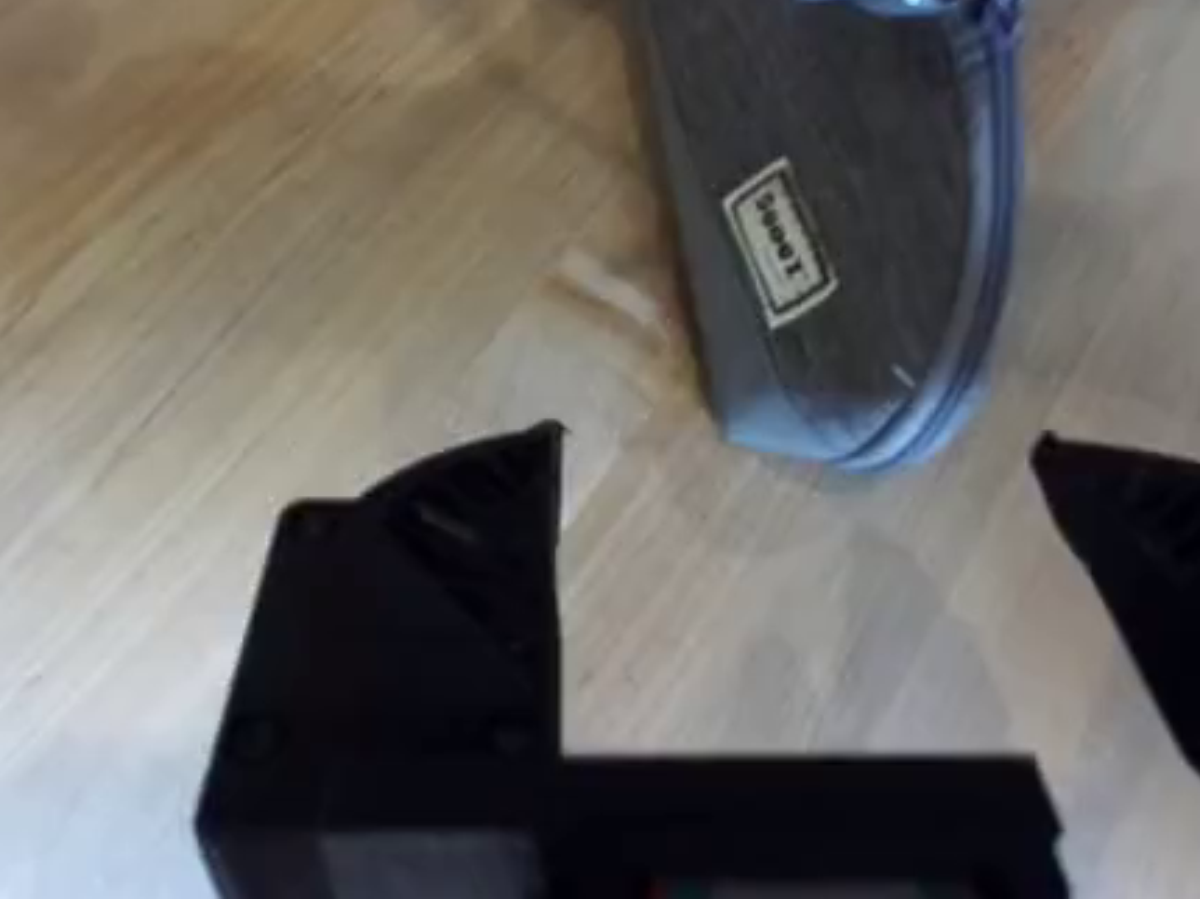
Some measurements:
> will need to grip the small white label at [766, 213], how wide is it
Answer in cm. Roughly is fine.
Around 2 centimeters, I'd say.
